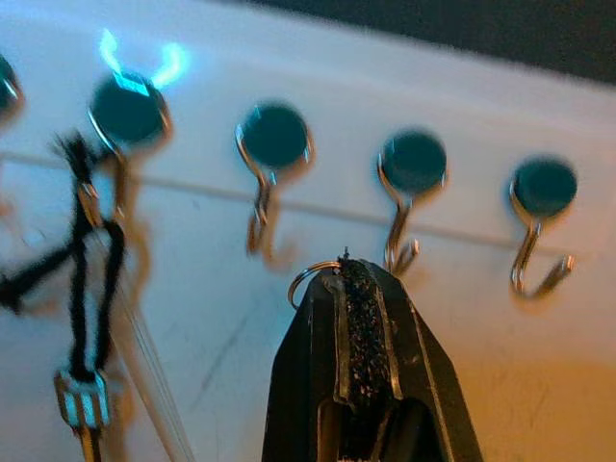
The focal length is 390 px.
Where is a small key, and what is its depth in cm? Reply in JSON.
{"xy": [82, 399], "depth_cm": 11.3}
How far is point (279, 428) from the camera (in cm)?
6.5
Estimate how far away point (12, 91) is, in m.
0.108
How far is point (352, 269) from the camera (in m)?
0.095
